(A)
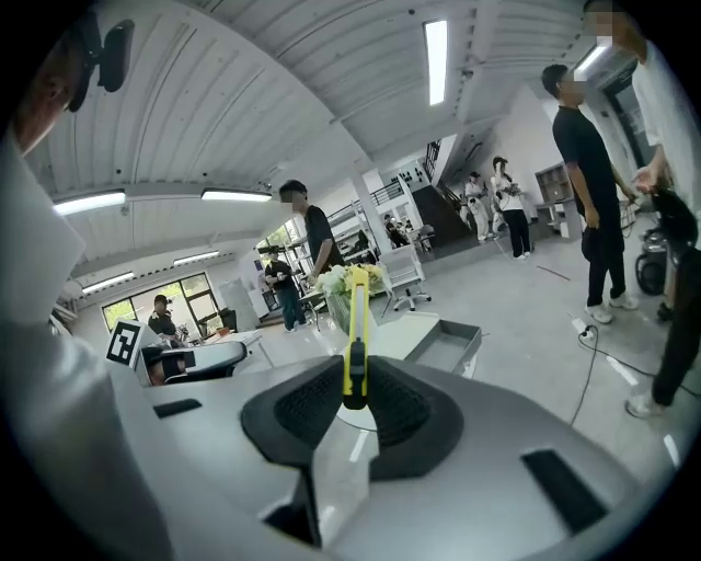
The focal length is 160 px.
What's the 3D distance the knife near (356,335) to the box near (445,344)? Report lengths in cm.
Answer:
approximately 46.0 cm
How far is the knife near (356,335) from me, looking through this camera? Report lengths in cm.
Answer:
approximately 10.9 cm
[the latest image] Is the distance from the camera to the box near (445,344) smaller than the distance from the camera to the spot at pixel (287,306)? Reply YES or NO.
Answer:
YES
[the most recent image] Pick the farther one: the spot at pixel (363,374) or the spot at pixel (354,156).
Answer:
the spot at pixel (354,156)
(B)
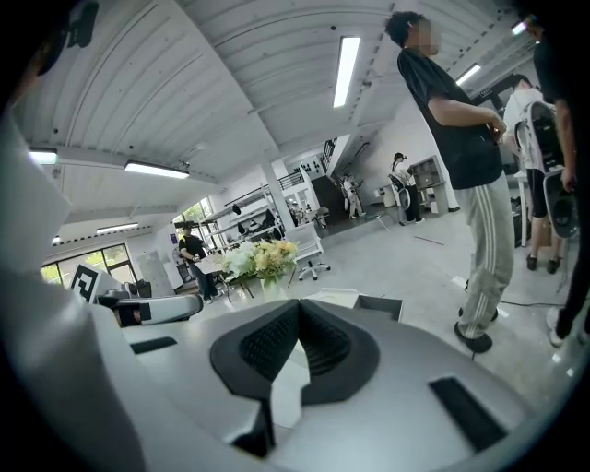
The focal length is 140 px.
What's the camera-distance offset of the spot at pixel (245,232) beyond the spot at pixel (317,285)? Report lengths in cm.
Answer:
approximately 115.3 cm
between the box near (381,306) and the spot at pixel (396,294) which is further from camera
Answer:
the spot at pixel (396,294)
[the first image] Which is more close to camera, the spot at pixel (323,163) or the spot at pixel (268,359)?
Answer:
the spot at pixel (268,359)
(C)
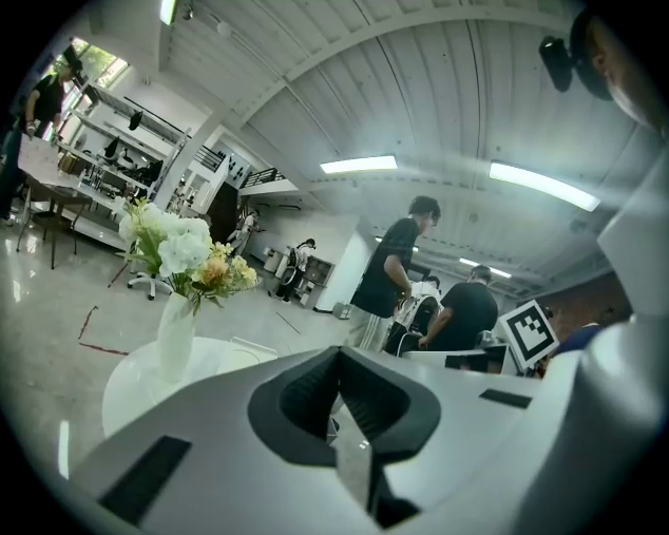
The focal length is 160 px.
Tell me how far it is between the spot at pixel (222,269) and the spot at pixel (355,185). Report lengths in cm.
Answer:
approximately 265.5 cm
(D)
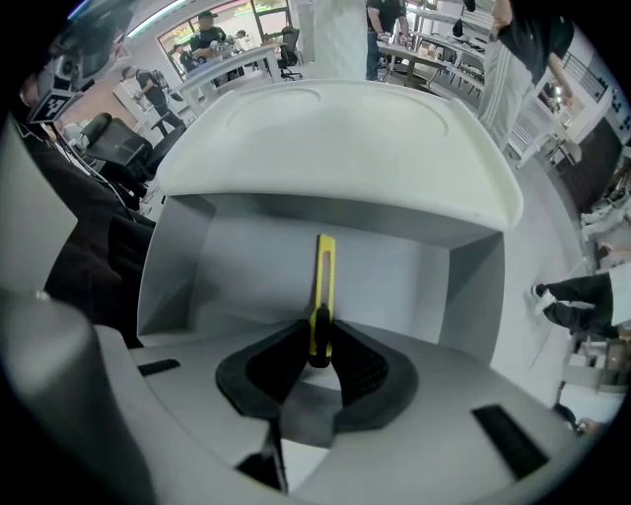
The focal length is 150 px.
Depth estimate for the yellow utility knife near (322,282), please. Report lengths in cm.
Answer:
approximately 11.7 cm
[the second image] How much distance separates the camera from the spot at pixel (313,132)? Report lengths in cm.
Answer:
approximately 295.2 cm
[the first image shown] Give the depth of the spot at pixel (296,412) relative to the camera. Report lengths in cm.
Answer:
approximately 6.1 cm
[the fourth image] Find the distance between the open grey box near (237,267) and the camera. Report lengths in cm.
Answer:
approximately 11.6 cm
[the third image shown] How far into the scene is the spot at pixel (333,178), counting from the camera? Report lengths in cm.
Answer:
approximately 308.9 cm
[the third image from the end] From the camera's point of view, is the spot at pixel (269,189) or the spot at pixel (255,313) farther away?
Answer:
the spot at pixel (269,189)
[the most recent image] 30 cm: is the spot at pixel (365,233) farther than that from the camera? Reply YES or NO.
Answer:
NO
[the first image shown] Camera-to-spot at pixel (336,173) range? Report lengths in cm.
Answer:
approximately 332.0 cm
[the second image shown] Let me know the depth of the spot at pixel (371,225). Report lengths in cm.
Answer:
approximately 323.6 cm
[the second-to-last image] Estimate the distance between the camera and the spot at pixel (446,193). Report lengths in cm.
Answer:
approximately 203.7 cm
